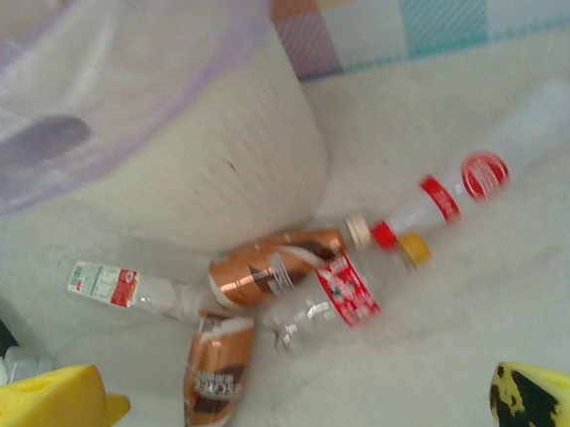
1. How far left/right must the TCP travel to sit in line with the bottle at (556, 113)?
right 243 millimeters
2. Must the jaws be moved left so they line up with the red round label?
no
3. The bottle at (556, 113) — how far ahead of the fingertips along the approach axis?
302 millimeters
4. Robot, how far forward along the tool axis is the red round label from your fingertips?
253 millimeters
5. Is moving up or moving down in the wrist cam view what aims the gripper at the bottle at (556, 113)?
up
